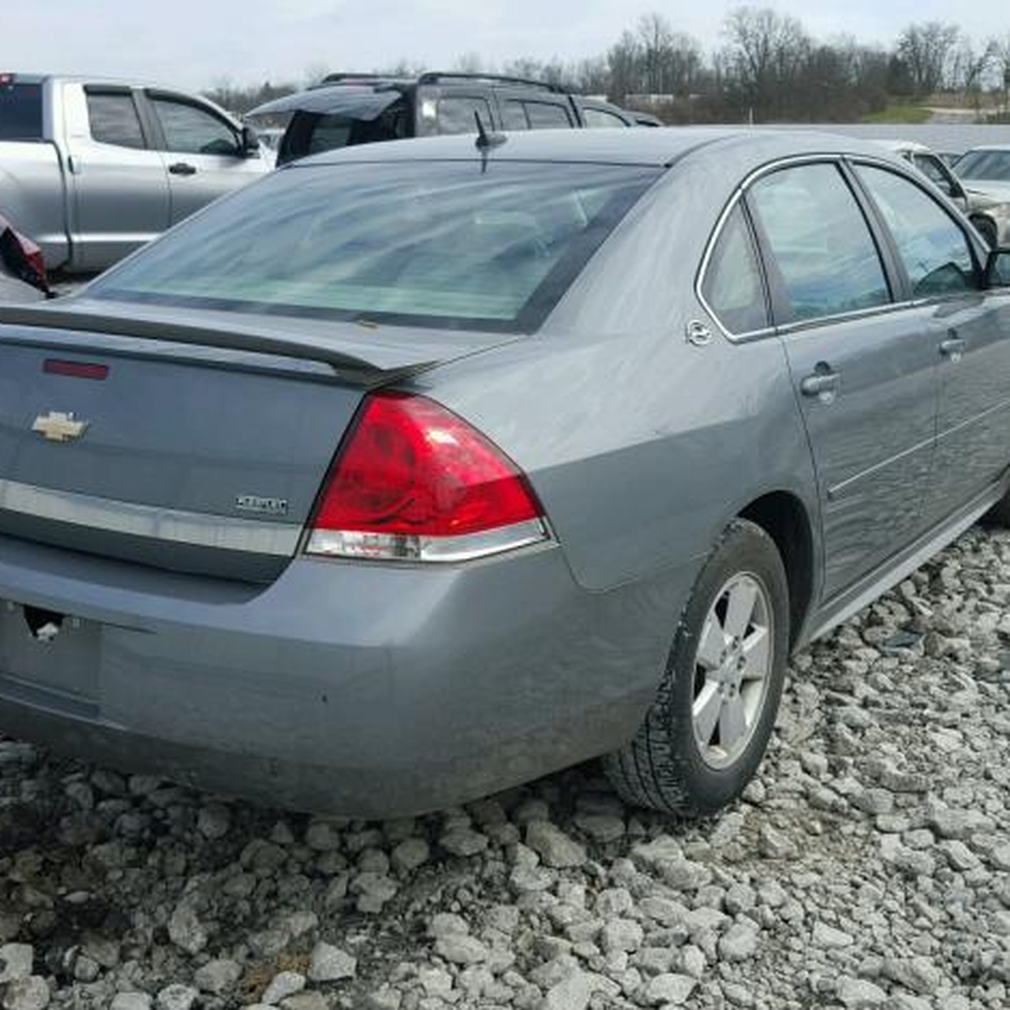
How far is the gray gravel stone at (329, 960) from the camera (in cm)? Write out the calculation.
Edge pixels: (308, 962), (357, 962)
True size ≈ 9.0 cm
Size in the image = 357 - 308 = 49 px
Focal length ≈ 1400 px
Depth = focal length * true size / size in the image = 1400 * 9.0 / 49 = 257.1 cm
